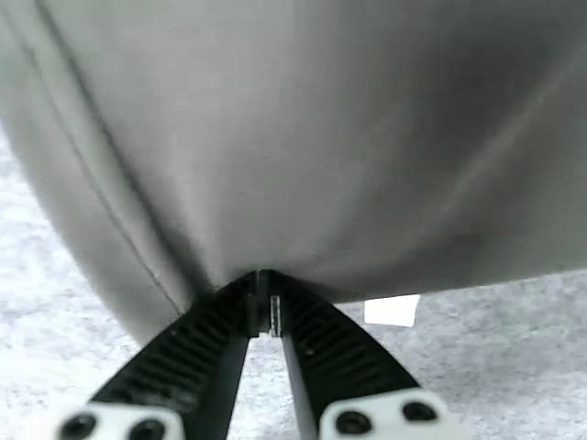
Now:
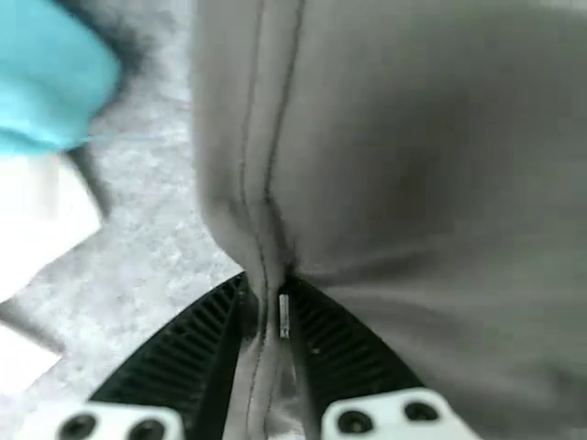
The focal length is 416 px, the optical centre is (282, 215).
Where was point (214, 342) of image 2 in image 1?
on the gripper
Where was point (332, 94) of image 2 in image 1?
out of view
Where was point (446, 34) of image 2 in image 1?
out of view
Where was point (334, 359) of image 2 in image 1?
on the gripper
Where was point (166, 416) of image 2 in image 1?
on the gripper
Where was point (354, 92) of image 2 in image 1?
out of view
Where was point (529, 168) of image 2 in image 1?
out of view
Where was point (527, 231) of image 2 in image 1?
out of view
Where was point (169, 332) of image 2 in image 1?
on the gripper
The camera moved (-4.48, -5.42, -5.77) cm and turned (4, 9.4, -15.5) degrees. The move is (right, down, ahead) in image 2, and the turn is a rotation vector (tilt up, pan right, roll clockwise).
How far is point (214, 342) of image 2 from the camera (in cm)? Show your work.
Same point in image 1: it moves with the camera, so can't triangulate
Depth by eye ≈ 9.6 cm
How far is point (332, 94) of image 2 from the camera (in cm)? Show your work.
Same point in image 1: out of view, so can't triangulate
Depth by eye ≈ 9.8 cm
